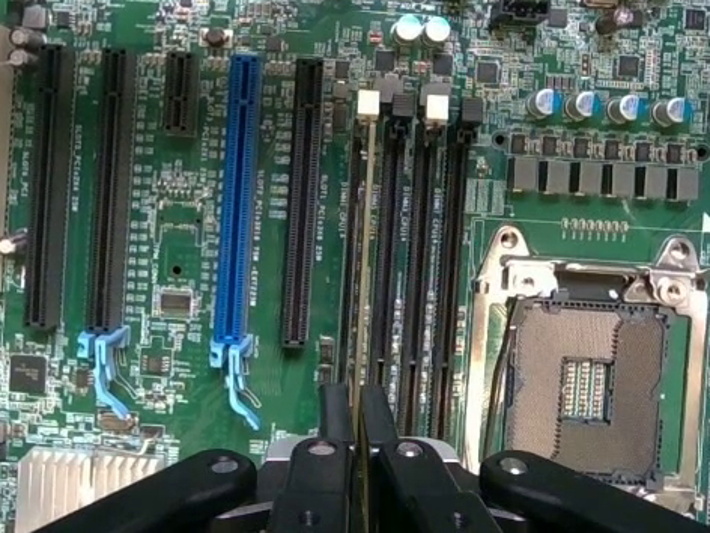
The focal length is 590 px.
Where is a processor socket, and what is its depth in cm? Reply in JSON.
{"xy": [588, 378], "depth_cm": 19.2}
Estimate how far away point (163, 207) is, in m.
0.195
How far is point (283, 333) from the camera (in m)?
0.191
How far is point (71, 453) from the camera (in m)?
0.191
